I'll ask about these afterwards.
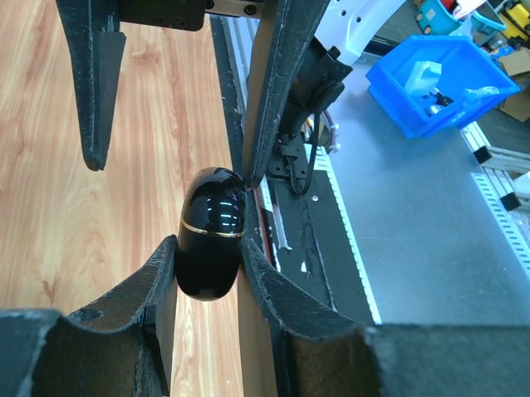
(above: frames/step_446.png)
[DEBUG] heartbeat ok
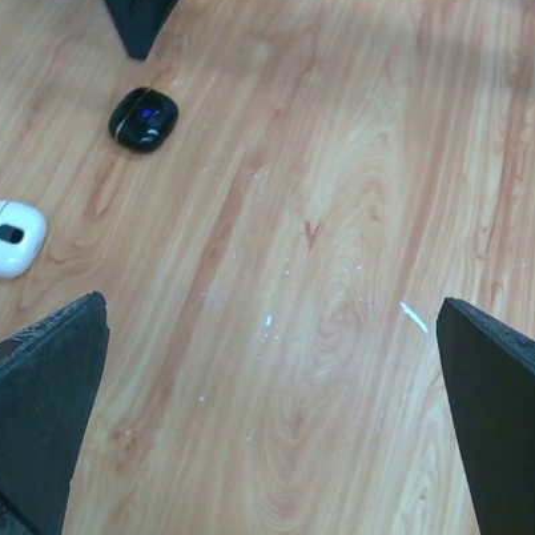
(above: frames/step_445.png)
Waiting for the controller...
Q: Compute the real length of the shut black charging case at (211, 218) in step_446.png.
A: 4.5 cm.
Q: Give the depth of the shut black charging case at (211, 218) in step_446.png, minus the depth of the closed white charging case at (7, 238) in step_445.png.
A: -27.7 cm.
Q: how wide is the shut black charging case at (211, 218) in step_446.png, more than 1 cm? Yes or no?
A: Yes.
